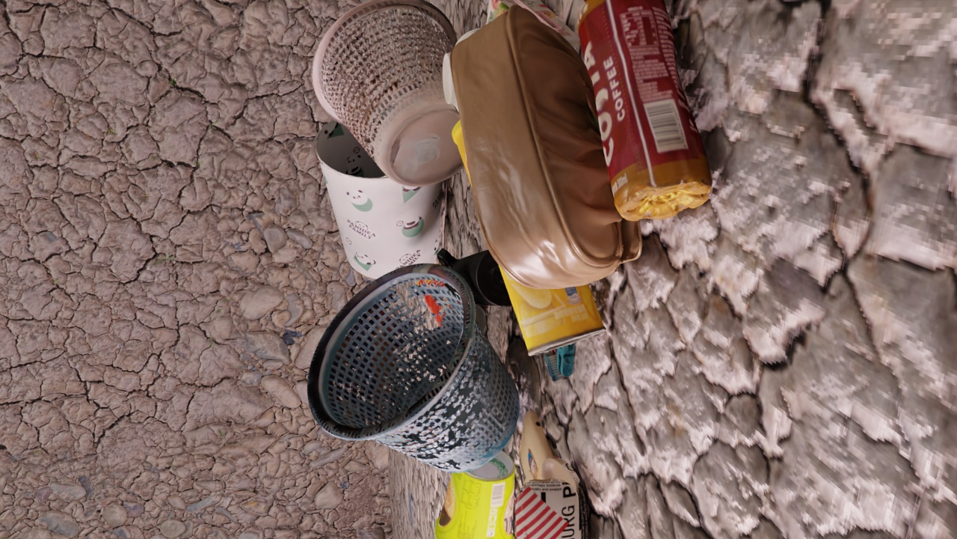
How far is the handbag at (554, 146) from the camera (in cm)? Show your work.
Edges: (490, 21), (579, 286)
True span parallel to the image plane: about 20.5 cm
Span in pixels = sqrt((579 - 490)^2 + (286 - 21)^2) = 280 px
Focal length: about 690 px
Depth = focal length * true span / span in pixels = 690 * 20.5 / 280 = 50.5 cm
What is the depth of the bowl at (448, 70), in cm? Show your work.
Edges: (474, 29), (456, 109)
True span parallel to the image plane: about 9.9 cm
Span in pixels = sqrt((474 - 456)^2 + (109 - 29)^2) = 82 px
Depth = focal length * true span / span in pixels = 690 * 9.9 / 82 = 83.3 cm
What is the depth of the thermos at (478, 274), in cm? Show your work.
Edges: (443, 248), (497, 306)
True span parallel to the image plane: about 9.9 cm
Span in pixels = sqrt((497 - 443)^2 + (306 - 248)^2) = 79 px
Depth = focal length * true span / span in pixels = 690 * 9.9 / 79 = 86.5 cm
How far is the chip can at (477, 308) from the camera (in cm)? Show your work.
Edges: (423, 263), (487, 336)
True span parallel to the image plane: about 15.5 cm
Span in pixels = sqrt((487 - 423)^2 + (336 - 263)^2) = 97 px
Depth = focal length * true span / span in pixels = 690 * 15.5 / 97 = 110.3 cm
